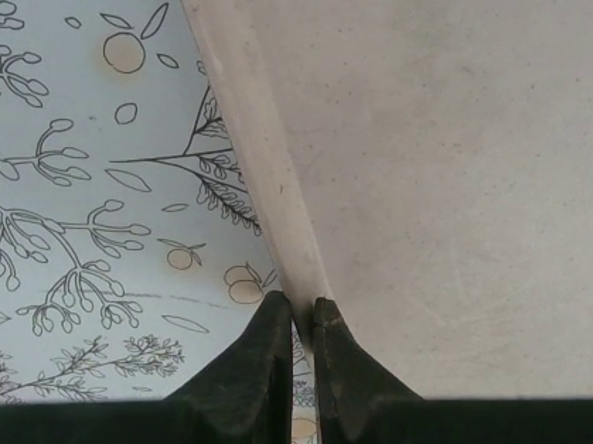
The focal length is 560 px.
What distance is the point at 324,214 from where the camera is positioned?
140 mm

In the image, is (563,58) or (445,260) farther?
(445,260)

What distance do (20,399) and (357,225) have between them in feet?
0.413

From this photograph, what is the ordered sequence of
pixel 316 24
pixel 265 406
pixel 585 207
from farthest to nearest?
pixel 585 207 → pixel 316 24 → pixel 265 406

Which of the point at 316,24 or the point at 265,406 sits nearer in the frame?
the point at 265,406

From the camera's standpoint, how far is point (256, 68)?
0.121 m

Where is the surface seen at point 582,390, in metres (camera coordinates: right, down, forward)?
(0.091, 0.054, 0.173)

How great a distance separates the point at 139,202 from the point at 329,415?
0.087 meters

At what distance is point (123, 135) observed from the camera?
13.1 cm

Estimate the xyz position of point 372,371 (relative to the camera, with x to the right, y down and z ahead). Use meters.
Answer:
(0.013, 0.025, 0.090)

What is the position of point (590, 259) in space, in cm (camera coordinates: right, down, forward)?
(7.8, 1.0, 14.6)

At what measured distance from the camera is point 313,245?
0.145 metres

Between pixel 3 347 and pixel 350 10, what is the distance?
13.9 centimetres

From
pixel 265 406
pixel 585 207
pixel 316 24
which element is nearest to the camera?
pixel 265 406

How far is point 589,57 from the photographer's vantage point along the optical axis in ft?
0.392

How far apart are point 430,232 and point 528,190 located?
0.084 ft

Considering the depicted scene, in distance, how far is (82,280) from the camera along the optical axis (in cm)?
15.3

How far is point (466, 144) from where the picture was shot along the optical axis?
0.130m

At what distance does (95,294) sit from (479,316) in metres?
0.109

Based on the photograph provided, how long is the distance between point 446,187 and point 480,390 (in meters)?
0.076

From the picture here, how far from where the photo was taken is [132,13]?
0.117 metres

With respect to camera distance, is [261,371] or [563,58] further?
[563,58]

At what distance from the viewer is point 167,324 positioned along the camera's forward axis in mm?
161
